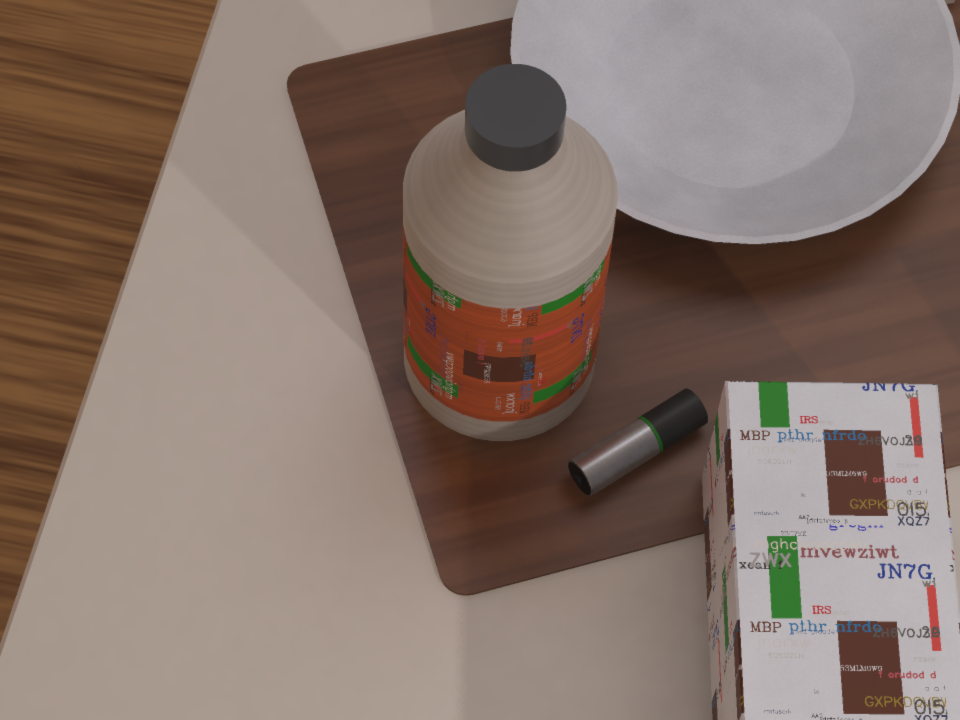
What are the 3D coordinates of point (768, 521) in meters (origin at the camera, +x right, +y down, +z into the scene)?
(0.089, 0.050, 0.744)

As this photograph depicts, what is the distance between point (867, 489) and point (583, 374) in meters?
0.12

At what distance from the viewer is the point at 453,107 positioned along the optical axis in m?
0.90

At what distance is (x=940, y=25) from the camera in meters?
0.90

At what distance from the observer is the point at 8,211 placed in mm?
1626

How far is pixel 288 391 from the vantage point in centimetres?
84.3

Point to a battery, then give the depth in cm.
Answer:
[638, 442], 82.0 cm

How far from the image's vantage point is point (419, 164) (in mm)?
752

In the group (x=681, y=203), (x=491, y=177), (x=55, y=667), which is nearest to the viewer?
(x=491, y=177)

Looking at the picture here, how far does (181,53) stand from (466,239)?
993mm

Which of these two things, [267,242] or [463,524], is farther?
[267,242]

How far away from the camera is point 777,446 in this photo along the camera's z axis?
75.6 cm

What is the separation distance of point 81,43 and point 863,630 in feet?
3.57

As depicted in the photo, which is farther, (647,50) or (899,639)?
(647,50)

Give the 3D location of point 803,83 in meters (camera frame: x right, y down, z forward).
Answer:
(0.121, -0.104, 0.905)

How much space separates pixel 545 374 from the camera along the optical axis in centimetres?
79.8

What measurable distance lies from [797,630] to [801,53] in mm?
272

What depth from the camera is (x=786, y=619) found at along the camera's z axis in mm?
728
